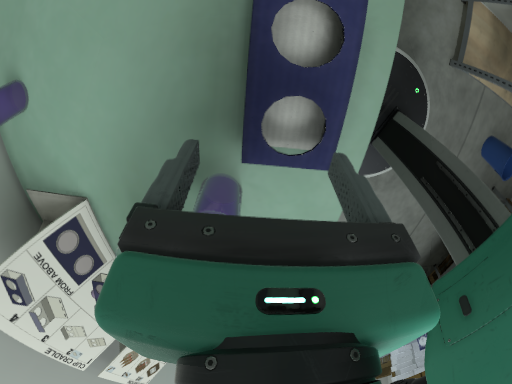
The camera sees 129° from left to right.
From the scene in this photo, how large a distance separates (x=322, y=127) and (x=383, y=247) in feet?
0.621

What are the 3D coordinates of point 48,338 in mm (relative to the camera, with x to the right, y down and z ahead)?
(-426, 301, 252)

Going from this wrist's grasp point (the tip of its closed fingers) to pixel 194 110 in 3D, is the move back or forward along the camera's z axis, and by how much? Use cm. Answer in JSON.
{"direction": "forward", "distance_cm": 6.5}

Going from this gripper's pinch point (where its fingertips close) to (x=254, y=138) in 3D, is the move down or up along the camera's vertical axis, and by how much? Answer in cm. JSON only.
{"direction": "up", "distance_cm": 2.3}

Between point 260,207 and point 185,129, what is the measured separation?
0.145 metres

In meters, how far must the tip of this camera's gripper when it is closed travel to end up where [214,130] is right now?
0.106

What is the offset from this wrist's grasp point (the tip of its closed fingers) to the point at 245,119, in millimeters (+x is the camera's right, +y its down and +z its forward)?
(-17, -37, 27)

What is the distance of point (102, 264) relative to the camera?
37.0cm

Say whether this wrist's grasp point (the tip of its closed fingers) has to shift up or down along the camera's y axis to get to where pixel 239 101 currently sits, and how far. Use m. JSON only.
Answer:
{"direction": "up", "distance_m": 0.068}

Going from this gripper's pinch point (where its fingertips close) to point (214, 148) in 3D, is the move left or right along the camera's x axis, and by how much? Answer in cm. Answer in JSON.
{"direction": "left", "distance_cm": 5.6}

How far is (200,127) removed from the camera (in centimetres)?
24.0

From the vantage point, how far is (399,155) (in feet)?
2.104

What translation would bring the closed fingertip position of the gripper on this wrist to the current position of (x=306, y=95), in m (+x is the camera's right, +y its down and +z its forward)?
(0.034, -0.055, 0.012)

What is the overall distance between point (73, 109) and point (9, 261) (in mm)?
250

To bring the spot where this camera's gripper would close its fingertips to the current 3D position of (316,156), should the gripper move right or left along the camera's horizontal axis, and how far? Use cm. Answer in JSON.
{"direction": "right", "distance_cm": 5.0}

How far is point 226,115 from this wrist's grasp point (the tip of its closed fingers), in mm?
98

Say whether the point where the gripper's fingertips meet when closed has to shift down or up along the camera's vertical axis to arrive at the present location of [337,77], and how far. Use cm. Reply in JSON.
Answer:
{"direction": "up", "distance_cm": 6.9}

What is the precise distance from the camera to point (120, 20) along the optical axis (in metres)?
0.157

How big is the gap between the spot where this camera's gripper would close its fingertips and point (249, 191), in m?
0.137

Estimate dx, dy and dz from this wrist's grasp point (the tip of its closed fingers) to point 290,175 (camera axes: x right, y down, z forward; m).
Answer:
(0.035, 0.005, 0.117)
